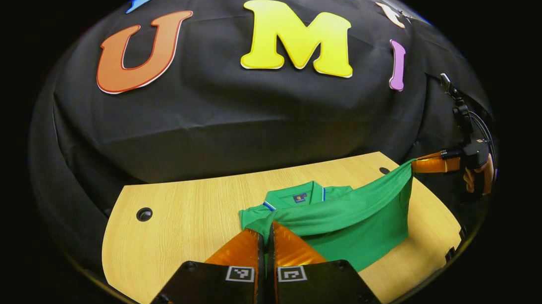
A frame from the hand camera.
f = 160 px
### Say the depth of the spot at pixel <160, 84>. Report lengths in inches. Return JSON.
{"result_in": 11.1}

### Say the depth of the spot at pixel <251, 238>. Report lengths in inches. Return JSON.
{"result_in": 4.3}

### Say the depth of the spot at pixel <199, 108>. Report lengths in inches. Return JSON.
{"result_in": 13.8}

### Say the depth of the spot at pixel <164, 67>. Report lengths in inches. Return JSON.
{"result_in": 10.5}

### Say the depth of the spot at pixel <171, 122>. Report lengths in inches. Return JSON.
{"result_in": 13.4}

